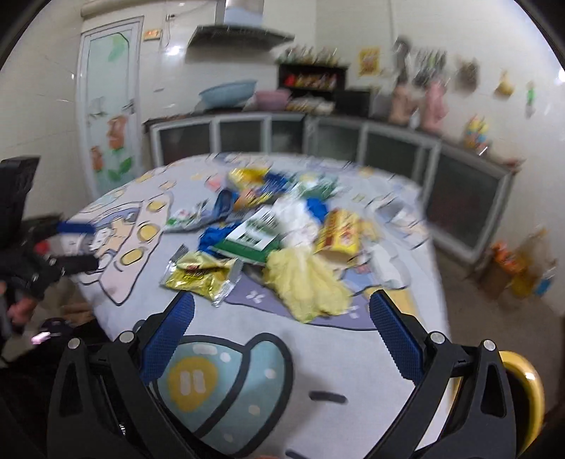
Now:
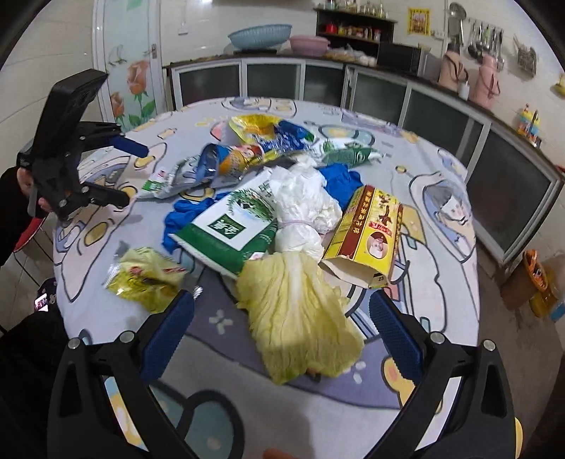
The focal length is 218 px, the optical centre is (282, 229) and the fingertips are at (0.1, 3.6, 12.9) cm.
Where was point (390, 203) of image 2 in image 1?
[353, 216]
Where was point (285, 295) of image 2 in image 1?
[297, 270]
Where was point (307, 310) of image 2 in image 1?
[312, 278]
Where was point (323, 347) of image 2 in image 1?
[327, 298]
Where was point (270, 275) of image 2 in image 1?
[285, 260]
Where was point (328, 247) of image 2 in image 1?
[316, 245]
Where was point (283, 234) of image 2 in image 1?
[287, 238]
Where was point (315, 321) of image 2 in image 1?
[319, 284]
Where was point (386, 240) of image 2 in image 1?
[352, 236]
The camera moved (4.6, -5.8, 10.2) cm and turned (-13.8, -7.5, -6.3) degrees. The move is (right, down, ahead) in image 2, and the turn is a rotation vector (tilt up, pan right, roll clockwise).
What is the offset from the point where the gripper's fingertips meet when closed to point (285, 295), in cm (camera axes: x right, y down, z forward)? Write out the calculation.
In image 1: (297, 270)
Lens distortion: small
With the camera's turn undone = (297, 270) rotated by (13.8, 7.5, 6.3) degrees = (324, 220)
Shift in y = 220 − 295 = -75 px
Pixels from centre = 220 − 229 = -9 px
Depth = (focal length × move down − pixels from centre × move ahead) / shift = (218 × (-5.8) − (-9) × 10.2) / (-75) = (-1264.4 − (-91.8)) / (-75) = -1172.6 / (-75) = 15.6 cm
Right of the camera ≈ 0.2 cm
Down from the camera ≈ 4.9 cm
From the fingertips = (right, down, depth) − fingertips = (0.2, 4.9, 15.6) − (0.1, 3.6, 12.9) = (0.1, 1.3, 2.7) cm
Would the fingertips close on that exact spot? no
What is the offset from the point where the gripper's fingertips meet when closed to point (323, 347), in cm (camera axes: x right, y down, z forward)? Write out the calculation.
In image 1: (327, 298)
Lens distortion: too large to triangulate
Depth by eye ≈ 13.5 cm
Right of the camera ≈ 2.9 cm
Down from the camera ≈ 8.3 cm
From the fingertips = (right, down, depth) − fingertips = (2.9, 8.3, 13.5) − (0.1, 3.6, 12.9) = (2.8, 4.7, 0.6) cm
Would the fingertips close on that exact spot? no
